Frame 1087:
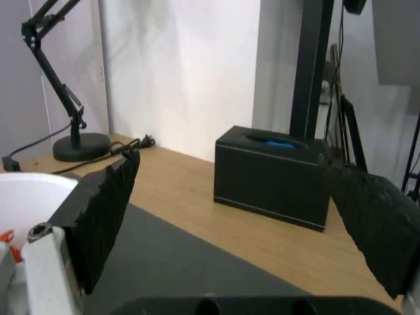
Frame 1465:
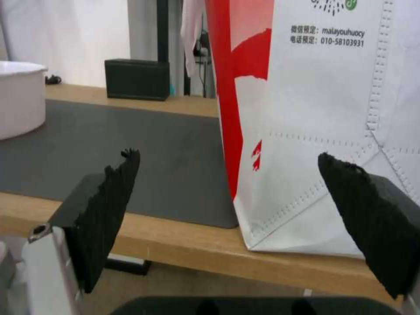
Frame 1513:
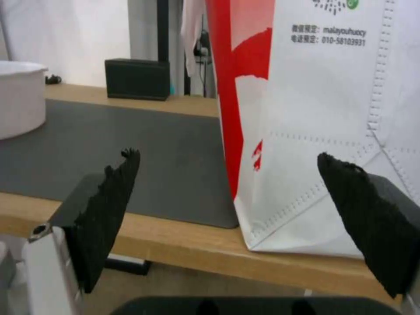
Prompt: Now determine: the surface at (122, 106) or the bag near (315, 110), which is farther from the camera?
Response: The surface at (122, 106)

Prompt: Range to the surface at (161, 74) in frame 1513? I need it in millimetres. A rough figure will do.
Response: 720 mm

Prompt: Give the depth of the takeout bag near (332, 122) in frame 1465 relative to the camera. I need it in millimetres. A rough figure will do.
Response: 183 mm

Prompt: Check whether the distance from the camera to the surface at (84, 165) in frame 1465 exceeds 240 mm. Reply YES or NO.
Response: YES

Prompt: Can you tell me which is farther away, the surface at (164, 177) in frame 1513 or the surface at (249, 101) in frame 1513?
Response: The surface at (164, 177) in frame 1513

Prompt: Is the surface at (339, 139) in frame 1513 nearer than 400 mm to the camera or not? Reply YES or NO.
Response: YES

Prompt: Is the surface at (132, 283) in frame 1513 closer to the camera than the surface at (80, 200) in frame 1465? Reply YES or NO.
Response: NO

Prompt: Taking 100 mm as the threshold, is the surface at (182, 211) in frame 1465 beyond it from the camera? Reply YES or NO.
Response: YES

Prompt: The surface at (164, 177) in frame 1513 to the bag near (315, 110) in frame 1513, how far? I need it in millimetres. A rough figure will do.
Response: 212 mm

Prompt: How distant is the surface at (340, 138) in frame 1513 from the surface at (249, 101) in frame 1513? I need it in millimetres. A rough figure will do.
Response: 83 mm

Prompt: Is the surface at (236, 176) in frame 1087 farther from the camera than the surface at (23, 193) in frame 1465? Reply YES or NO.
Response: YES

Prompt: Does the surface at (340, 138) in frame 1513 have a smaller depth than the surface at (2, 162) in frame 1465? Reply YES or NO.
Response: YES

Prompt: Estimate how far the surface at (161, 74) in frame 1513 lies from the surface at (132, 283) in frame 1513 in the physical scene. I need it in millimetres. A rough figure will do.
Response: 858 mm

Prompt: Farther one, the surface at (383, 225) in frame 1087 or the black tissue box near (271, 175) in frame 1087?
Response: The black tissue box near (271, 175) in frame 1087

